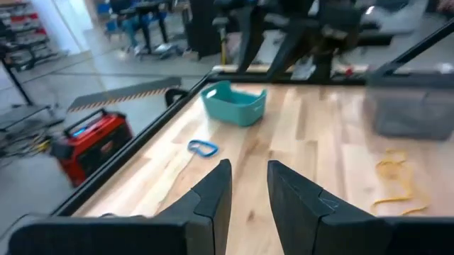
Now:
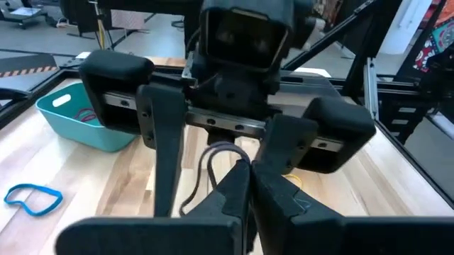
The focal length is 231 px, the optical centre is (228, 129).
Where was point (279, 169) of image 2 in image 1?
moved
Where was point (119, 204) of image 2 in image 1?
[253, 155]
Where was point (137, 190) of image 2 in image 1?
[263, 149]
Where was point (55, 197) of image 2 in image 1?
[214, 148]
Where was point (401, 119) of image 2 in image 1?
out of view
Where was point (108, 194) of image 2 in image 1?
[245, 150]
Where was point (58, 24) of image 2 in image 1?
[184, 53]
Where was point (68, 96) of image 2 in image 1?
[215, 90]
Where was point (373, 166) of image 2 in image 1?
out of view
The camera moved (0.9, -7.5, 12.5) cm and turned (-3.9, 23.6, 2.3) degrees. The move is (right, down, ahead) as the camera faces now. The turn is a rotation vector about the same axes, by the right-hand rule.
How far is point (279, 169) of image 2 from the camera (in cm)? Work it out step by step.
In image 1: it moved, so can't triangulate
Estimated depth ≈ 13.2 cm
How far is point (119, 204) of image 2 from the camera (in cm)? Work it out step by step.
In image 1: (253, 155)
Lens distortion: small
With the camera's turn undone = (253, 155) rotated by (3.9, -23.6, -2.3) degrees = (156, 141)
Shift in y = 141 − 204 = -63 px
Pixels from centre = 141 − 129 = 12 px
Depth = (focal length × move down − pixels from centre × move ahead) ÷ shift = (231 × (-7.5) − 12 × 12.5) ÷ (-63) = (-1732.5 − 150) ÷ (-63) = -1882.5 ÷ (-63) = 29.9 cm
